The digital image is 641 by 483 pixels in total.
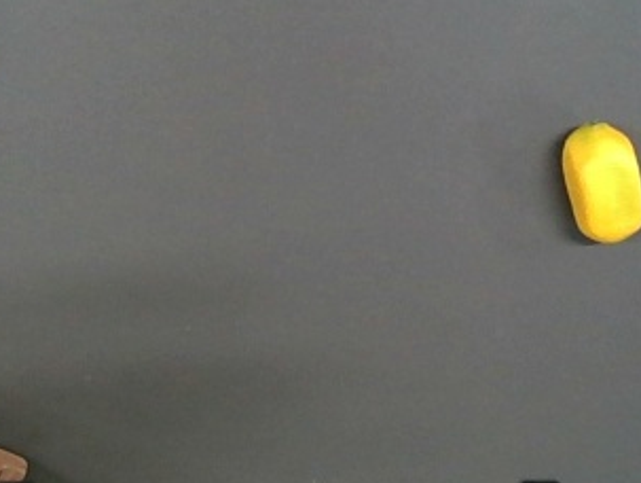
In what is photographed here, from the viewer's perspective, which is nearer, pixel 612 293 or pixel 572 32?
pixel 572 32

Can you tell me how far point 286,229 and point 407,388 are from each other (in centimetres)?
15.1

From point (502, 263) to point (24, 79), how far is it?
36.1 centimetres

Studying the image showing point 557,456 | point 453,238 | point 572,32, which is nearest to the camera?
point 572,32

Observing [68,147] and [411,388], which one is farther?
[411,388]

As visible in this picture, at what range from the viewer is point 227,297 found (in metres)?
0.60

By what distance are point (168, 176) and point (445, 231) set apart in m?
0.20

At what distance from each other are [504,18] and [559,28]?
0.04 meters

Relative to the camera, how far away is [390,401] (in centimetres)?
61.7

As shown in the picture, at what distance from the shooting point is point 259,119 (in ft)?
1.85

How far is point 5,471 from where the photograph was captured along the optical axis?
0.61 metres

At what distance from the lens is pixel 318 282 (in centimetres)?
59.4

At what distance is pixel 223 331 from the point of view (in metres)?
0.60

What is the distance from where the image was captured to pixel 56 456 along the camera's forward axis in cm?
63.3

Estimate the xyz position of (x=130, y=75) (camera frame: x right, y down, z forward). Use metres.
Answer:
(-0.131, -0.115, 0.559)

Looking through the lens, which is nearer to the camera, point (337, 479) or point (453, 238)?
point (453, 238)

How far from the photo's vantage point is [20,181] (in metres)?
0.58

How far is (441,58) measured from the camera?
0.55 metres

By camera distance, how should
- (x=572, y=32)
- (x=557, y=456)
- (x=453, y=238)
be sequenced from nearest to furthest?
(x=572, y=32), (x=453, y=238), (x=557, y=456)

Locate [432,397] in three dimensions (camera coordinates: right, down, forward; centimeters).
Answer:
(8.4, 11.6, 61.5)

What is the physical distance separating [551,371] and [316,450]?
0.612ft

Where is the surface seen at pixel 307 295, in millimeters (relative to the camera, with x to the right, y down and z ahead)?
(-9, 39, 597)

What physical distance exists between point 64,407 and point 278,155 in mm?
254
